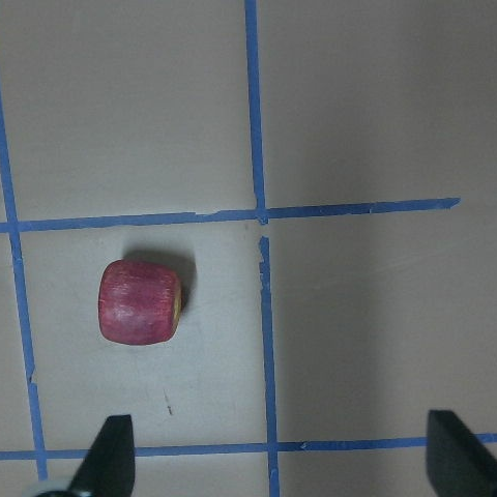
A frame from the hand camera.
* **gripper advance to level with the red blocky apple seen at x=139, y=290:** 247 millimeters
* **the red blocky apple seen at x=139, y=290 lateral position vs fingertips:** Left by 100 millimeters
